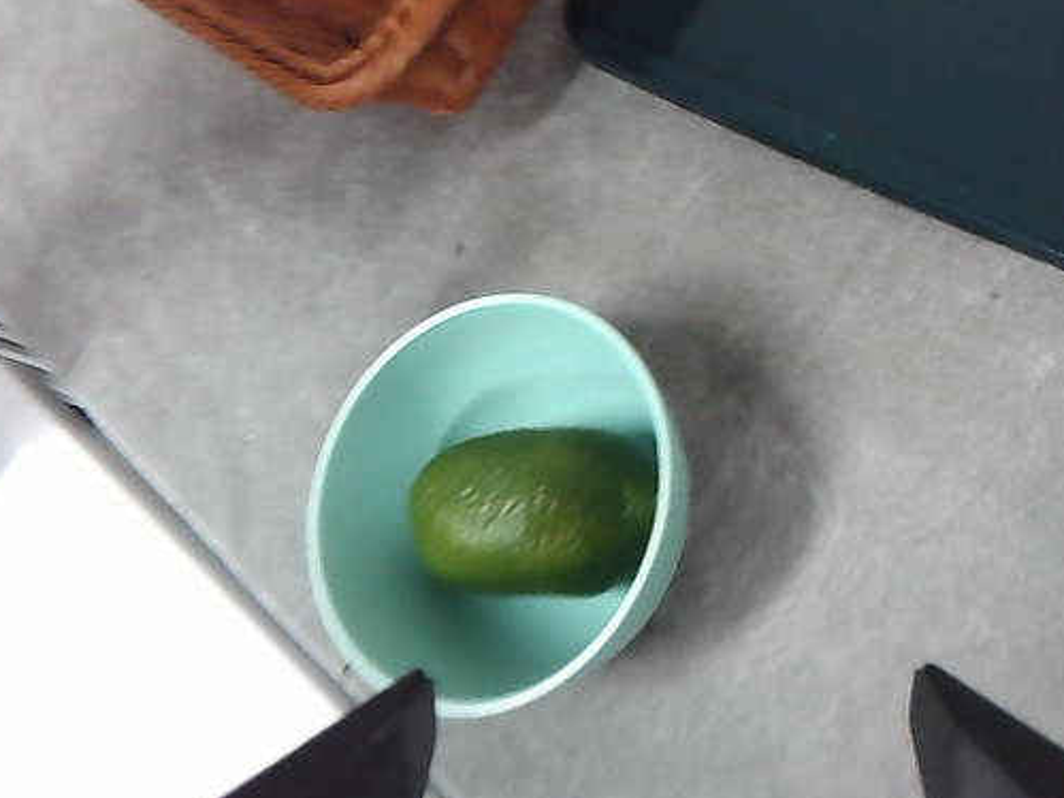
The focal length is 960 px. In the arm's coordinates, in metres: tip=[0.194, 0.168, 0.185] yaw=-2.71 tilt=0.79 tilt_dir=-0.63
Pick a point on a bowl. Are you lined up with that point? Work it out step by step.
Bowl: at (374, 570)
Spot straight below the gripper: (926, 738)
Error right in the picture ~ -0.152 m
Error up in the picture ~ 0.048 m
Picture right, in the arm's axes = (cos(yaw), sin(yaw)) = (cos(-2.71), sin(-2.71)) = (-0.908, -0.418)
Picture up, in the arm's axes = (-sin(yaw), cos(yaw)) = (0.418, -0.908)
Move = error right * picture right + error up * picture up = -0.152 * (-0.908, -0.418) + 0.048 * (0.418, -0.908) = (0.158, 0.020) m
New position = tip + move = (0.194, 0.168) + (0.158, 0.020) = (0.352, 0.188) m
Length of the move = sqrt(0.158**2 + 0.020**2) = 0.159 m
Lined up (within 0.02 m)? 0.159 >= 0.02, so no
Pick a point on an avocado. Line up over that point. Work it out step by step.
Avocado: at (534, 511)
Spot straight below the gripper: (926, 738)
Error right in the picture ~ -0.090 m
Error up in the picture ~ 0.059 m
Picture right, in the arm's axes = (cos(yaw), sin(yaw)) = (cos(-2.71), sin(-2.71)) = (-0.908, -0.418)
Picture up, in the arm's axes = (-sin(yaw), cos(yaw)) = (0.418, -0.908)
Move = error right * picture right + error up * picture up = -0.090 * (-0.908, -0.418) + 0.059 * (0.418, -0.908) = (0.106, -0.016) m
New position = tip + move = (0.194, 0.168) + (0.106, -0.016) = (0.300, 0.152) m
Length of the move = sqrt(0.106**2 + (-0.016)**2) = 0.107 m
Lined up before the move (within 0.02 m)? 0.107 >= 0.02, so no
